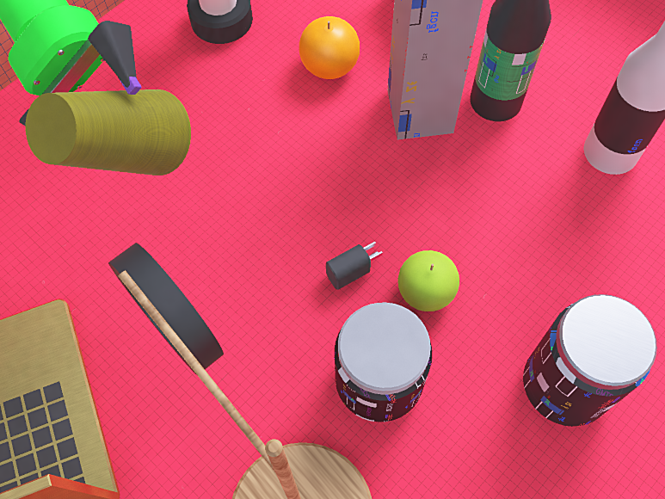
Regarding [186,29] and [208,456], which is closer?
[208,456]

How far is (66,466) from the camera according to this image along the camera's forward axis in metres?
0.70

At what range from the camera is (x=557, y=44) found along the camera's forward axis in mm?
919

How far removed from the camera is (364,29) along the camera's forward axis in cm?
93.3

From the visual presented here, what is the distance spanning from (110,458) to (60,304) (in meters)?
0.16

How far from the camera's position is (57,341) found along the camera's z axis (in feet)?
2.47

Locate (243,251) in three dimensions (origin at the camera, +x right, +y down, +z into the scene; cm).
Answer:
(-9.3, 0.2, 80.5)

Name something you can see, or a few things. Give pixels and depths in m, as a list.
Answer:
- jar (382,361): 0.643 m
- cup (110,131): 0.563 m

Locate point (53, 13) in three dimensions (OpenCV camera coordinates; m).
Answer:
(-0.210, -0.178, 0.582)

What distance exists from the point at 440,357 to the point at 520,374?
0.259ft

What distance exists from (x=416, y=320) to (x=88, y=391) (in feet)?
1.05

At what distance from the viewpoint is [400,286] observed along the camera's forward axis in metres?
0.75

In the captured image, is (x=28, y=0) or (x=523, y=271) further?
(x=523, y=271)

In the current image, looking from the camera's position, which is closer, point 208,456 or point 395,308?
point 395,308

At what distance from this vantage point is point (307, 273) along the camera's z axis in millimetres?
793

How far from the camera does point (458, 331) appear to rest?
76.3cm

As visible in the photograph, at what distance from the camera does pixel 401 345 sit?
25.57 inches

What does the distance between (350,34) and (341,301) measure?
0.990ft
